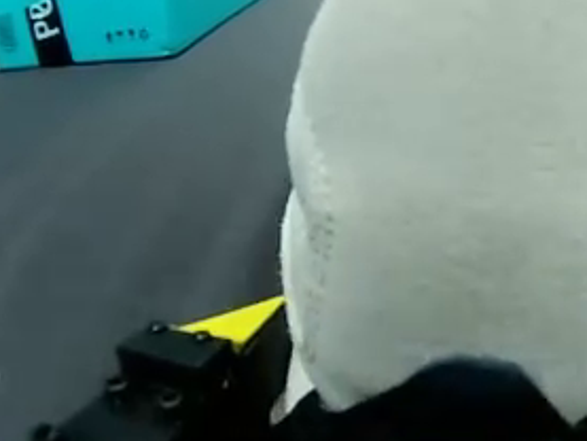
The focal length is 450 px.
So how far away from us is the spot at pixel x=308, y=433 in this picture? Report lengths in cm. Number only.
7.3

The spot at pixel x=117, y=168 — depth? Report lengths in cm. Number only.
23.2

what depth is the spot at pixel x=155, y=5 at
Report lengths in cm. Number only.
33.4

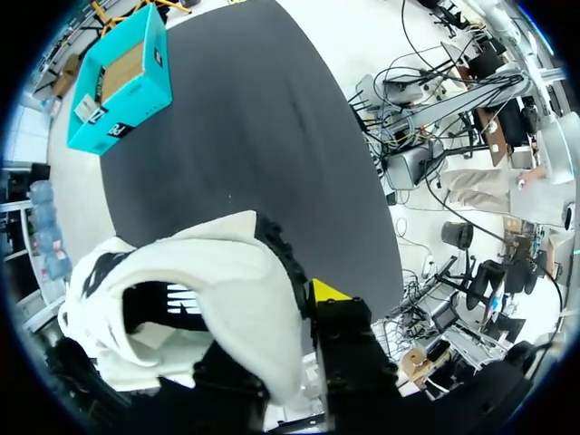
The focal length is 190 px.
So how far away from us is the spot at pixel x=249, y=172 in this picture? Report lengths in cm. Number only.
39.8

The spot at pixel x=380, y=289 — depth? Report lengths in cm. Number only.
48.4

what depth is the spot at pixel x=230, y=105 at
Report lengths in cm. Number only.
37.5

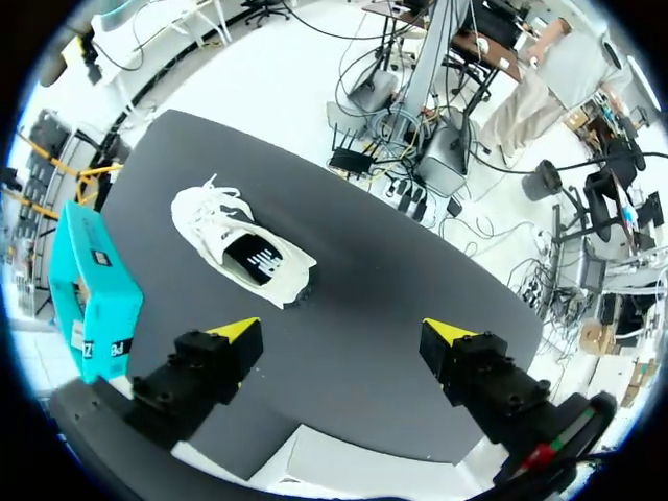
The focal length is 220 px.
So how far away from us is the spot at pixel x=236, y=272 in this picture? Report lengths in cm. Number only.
26.1

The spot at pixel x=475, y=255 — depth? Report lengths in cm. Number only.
111.5

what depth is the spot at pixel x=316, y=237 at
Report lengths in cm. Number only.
34.6

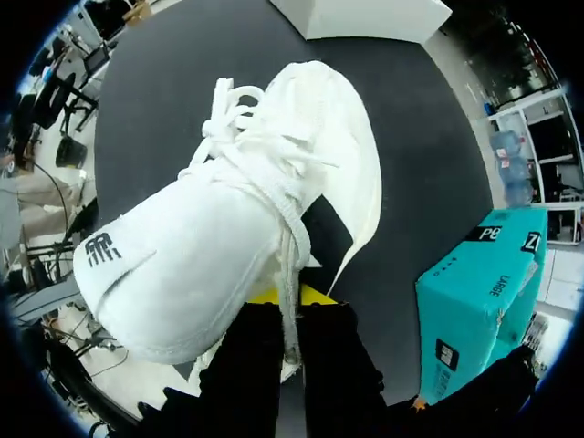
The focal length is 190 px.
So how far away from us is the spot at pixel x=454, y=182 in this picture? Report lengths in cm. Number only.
23.7

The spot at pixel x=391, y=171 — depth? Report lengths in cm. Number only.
22.5

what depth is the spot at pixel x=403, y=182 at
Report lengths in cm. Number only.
22.6

